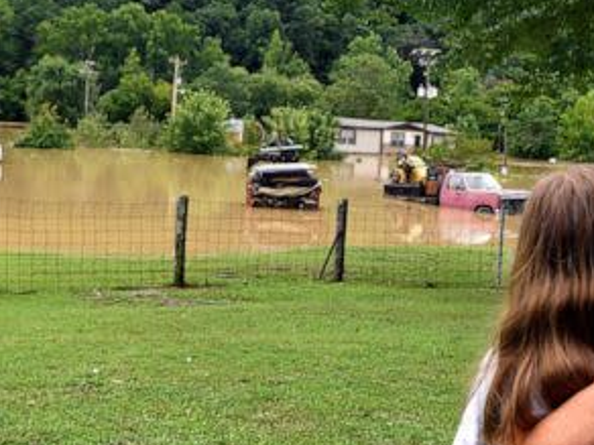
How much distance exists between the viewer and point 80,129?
207ft

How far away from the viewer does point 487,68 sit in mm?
10845

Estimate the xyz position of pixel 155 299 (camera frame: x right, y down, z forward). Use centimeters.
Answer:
(-142, 78, 949)

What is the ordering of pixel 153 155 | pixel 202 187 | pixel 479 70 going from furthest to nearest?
pixel 153 155 > pixel 202 187 > pixel 479 70

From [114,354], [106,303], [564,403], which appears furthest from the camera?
[106,303]

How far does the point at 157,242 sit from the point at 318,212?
9988 mm

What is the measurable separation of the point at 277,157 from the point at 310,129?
18.2 meters

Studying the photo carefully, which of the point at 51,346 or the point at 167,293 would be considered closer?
the point at 51,346

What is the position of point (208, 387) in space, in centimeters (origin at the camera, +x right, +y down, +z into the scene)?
(-51, 94, 541)

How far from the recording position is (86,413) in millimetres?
4781

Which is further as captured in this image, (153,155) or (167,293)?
(153,155)

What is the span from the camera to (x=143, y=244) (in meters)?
16.9

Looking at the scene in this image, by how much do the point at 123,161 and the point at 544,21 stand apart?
40.3 m

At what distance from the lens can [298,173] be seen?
2710cm

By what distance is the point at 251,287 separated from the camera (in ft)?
34.8

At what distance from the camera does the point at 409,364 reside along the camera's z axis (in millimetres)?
6184

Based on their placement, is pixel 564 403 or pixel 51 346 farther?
pixel 51 346

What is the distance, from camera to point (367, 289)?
10566mm

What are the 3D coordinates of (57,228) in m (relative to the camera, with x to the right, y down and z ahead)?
(-4.88, 0.13, 19.31)

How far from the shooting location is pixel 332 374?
19.0 feet

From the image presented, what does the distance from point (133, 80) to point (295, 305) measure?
64.5m

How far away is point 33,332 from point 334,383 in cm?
279

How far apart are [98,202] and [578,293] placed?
25754 mm
